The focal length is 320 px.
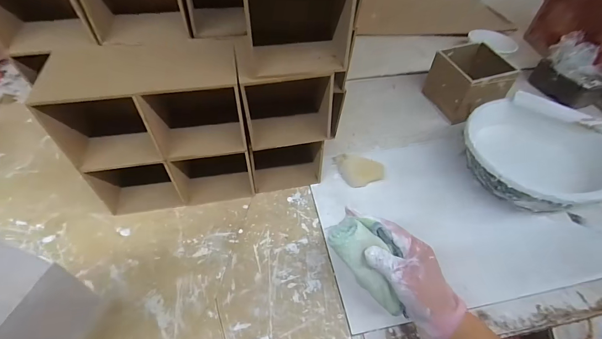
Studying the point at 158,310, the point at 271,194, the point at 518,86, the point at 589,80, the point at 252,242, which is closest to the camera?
the point at 158,310

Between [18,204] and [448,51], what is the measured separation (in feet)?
2.68

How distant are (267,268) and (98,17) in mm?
397

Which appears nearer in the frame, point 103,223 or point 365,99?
point 103,223

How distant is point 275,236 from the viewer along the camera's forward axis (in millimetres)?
493

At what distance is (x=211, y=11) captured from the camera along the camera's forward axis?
0.48 metres

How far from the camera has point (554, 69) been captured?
0.69m

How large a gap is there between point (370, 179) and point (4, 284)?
466 millimetres

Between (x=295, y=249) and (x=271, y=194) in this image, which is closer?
(x=295, y=249)

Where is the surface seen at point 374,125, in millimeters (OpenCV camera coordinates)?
(154, -93, 682)

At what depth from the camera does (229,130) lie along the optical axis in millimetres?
492

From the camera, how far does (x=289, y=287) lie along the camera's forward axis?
442 millimetres

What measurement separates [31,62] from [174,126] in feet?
0.60

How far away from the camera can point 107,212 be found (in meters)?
0.51

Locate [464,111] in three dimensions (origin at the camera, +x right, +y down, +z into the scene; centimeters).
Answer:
(31.4, -11.1, 62.2)

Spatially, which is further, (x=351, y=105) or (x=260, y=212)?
(x=351, y=105)

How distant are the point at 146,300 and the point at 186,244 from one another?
0.09 metres

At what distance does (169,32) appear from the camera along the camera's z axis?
43.6 centimetres

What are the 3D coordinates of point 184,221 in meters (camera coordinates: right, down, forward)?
(-0.181, 0.081, 0.506)

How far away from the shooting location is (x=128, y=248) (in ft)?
1.56

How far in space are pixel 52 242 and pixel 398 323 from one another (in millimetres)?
505

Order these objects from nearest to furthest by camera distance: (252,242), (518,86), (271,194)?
(252,242) → (271,194) → (518,86)

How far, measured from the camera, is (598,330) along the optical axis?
0.75m
